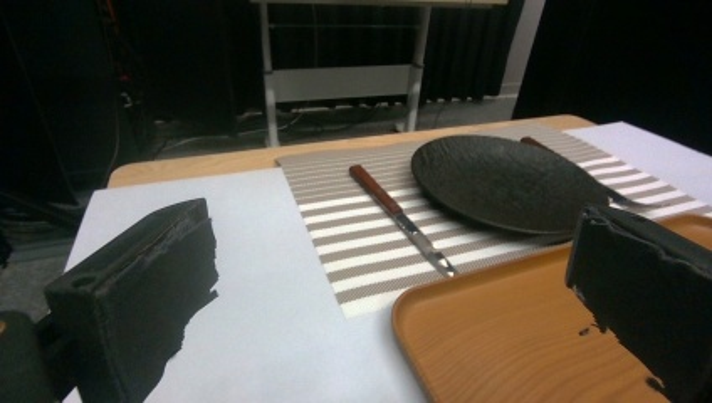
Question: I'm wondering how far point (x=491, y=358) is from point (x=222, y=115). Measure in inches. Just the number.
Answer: 64.5

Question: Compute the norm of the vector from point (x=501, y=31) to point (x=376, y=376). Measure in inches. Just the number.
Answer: 104.2

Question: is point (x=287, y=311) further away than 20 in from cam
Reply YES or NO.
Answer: NO

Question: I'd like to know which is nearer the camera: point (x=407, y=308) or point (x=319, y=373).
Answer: point (x=319, y=373)

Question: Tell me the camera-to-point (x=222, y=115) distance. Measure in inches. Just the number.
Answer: 64.5

